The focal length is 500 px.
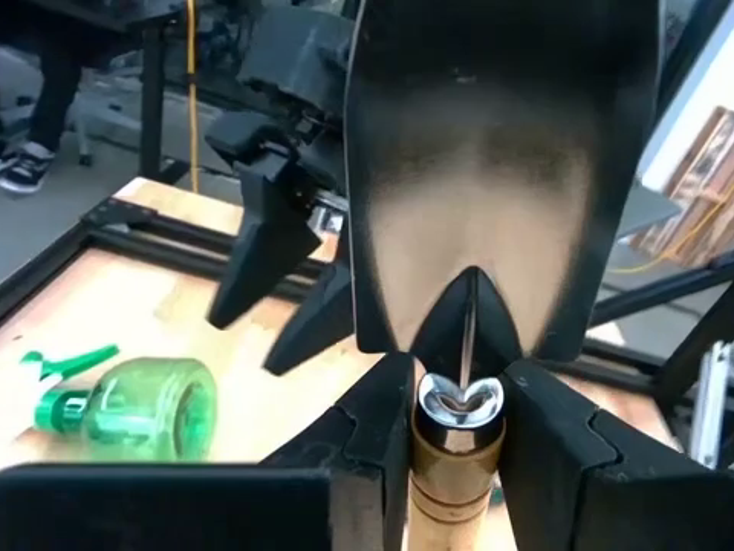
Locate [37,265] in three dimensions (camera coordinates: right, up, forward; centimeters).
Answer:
(-32.3, 1.0, 50.7)

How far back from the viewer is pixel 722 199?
3.078 metres

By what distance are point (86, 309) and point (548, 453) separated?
0.523 metres

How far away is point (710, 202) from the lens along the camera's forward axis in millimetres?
3112

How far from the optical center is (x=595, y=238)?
9.3 centimetres

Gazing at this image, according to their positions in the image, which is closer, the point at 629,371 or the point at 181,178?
the point at 629,371

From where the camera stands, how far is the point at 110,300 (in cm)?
51.5

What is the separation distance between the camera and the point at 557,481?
2.50 inches

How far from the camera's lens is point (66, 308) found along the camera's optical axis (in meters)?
0.493

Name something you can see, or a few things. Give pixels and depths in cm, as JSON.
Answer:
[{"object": "trowel", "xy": [490, 170], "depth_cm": 9.0}, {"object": "metal collar", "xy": [459, 412], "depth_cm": 8.3}]

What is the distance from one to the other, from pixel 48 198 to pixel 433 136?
230.1cm

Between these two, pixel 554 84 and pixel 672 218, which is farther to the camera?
pixel 672 218

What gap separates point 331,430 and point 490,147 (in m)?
0.056

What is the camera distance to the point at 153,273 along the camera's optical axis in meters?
0.567

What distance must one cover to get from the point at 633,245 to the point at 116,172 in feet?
10.627

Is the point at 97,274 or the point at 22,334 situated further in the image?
the point at 97,274

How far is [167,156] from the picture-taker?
2405 millimetres

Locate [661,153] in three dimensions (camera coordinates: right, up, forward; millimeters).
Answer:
(1920, 793, 3081)
